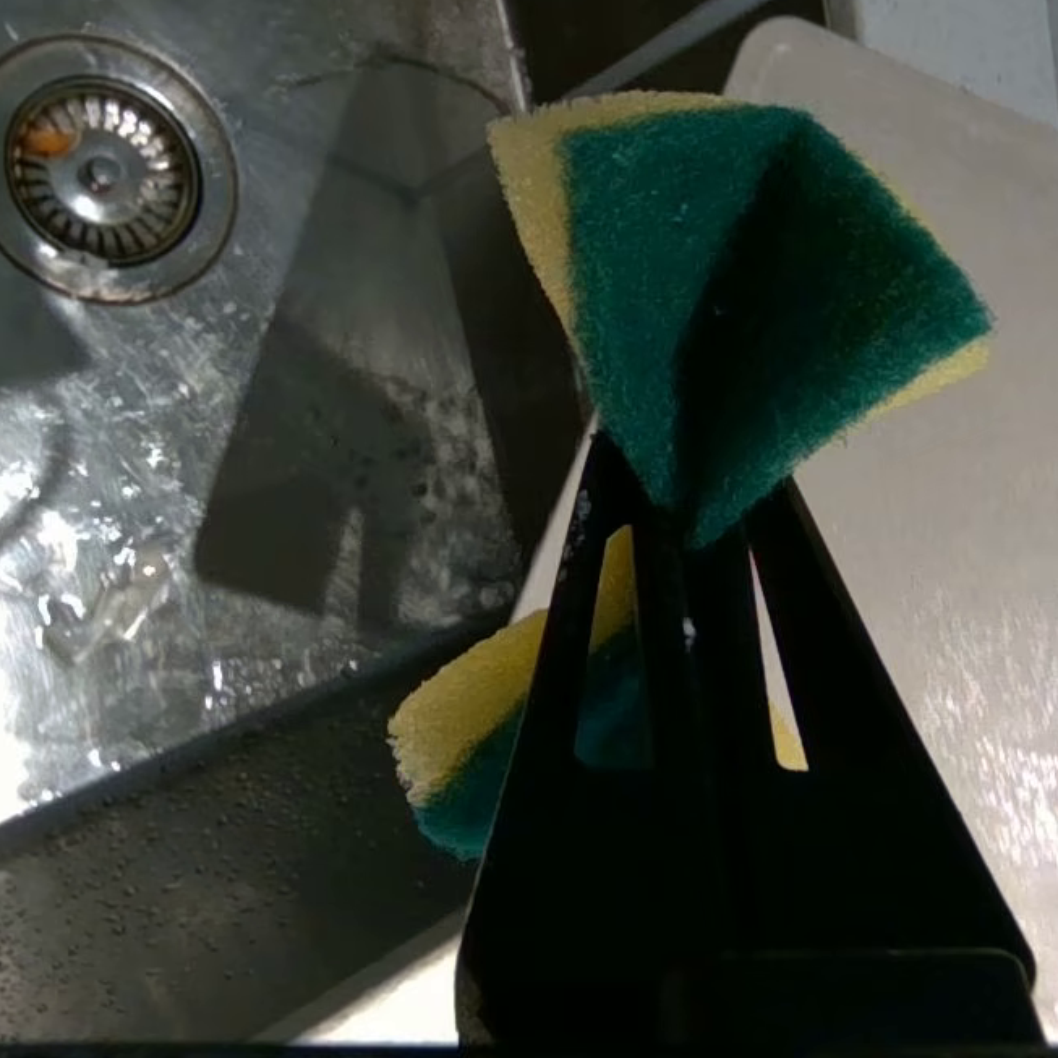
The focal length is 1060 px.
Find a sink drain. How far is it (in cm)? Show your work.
Position in the image: (93, 145)
Opposite edges: (98, 39), (98, 300)
Size in pixels = 300 - 39 = 261 px
Physical size ≈ 11.9 cm
Depth = focal length · physical size / size in pixels = 1060 · 11.9 / 261 = 48.3 cm
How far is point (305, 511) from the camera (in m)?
0.520
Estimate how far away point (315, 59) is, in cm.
53.9
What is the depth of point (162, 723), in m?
0.474
